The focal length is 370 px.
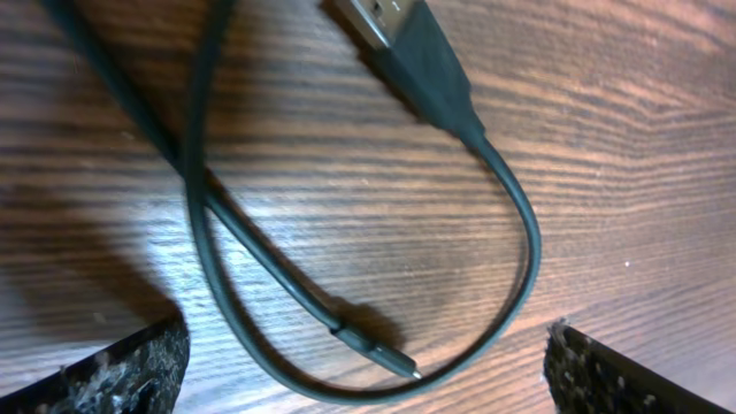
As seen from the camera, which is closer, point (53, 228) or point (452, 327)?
point (53, 228)

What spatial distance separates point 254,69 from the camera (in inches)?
2.93

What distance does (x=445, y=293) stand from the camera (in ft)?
0.422

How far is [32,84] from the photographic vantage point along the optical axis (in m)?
0.063

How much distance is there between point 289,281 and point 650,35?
12.6 cm

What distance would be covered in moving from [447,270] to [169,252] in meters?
0.082

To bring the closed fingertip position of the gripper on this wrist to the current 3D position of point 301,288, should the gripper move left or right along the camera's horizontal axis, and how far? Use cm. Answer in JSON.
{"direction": "left", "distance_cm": 1.8}

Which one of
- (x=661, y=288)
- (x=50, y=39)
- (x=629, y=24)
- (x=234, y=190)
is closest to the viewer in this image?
(x=50, y=39)

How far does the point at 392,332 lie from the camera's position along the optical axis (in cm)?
12.7

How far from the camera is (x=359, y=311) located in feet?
0.383

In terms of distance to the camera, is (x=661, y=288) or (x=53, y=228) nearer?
(x=53, y=228)

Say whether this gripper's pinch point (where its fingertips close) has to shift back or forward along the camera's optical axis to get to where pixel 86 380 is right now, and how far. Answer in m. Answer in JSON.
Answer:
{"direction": "back", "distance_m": 0.032}

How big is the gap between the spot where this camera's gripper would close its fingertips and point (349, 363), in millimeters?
37

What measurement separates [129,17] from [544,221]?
12.8cm

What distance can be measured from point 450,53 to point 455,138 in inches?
0.92

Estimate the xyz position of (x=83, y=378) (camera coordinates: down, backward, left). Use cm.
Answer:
(2.9, -6.3, 4.9)

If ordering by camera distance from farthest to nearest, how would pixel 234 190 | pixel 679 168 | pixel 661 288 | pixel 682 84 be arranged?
pixel 661 288 → pixel 679 168 → pixel 682 84 → pixel 234 190

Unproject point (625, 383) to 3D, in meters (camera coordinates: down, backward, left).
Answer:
(0.032, -0.066, -0.046)

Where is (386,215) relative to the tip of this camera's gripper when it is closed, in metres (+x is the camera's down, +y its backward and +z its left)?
(-0.032, -0.008, -0.006)

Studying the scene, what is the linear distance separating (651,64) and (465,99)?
0.071m

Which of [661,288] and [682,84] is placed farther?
[661,288]

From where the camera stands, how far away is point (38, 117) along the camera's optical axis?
65 mm

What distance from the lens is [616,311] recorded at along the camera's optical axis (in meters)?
0.184

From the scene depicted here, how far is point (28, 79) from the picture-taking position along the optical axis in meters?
0.062

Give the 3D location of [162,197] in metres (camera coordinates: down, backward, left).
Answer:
(-0.002, -0.079, 0.044)

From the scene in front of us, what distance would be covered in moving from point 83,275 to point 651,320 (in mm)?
257

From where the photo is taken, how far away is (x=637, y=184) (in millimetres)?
141
